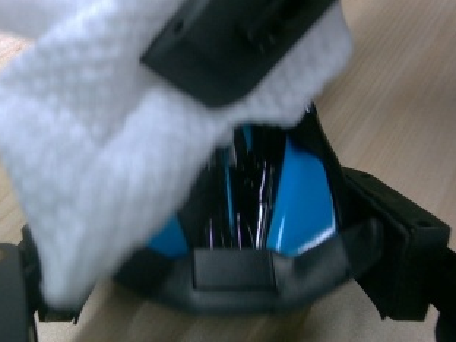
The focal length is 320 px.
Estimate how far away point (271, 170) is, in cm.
8.4
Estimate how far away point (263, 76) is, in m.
0.07
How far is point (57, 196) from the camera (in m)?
0.06
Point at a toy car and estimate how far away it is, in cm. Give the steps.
Pixel: (295, 203)
Endpoints: (139, 291), (342, 178)
Size in pixels = √((342 - 139)² + (291 - 178)²) = 232 px
Real size ≈ 5.3 cm
Distance from the camera = focal length · real size / size in pixels = 320 · 5.3 / 232 = 7.3 cm
